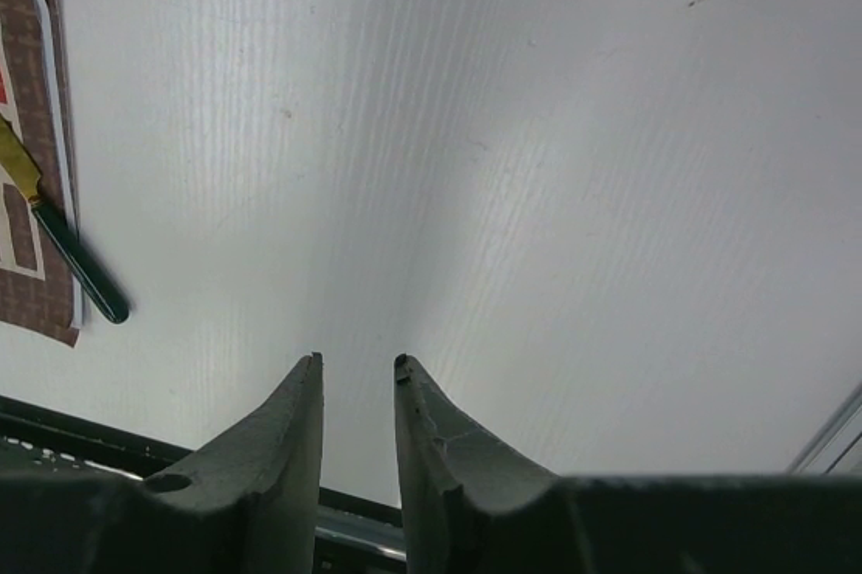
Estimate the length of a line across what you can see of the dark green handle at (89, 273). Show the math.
Actual span ≈ 8.2 cm
Edges: (37, 201), (124, 320)
Span in the image = √((124 - 37)² + (320 - 201)²) = 147 px
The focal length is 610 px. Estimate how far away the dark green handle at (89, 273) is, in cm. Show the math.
Distance from the camera = focal length · actual span / span in the image = 610 · 8.2 / 147 = 34.0 cm
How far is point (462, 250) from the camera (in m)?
0.303
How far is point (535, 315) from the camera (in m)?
0.314
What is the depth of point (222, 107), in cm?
28.8
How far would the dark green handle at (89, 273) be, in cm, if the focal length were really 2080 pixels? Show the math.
Distance from the camera = focal length · actual span / span in the image = 2080 · 8.2 / 147 = 116.0 cm
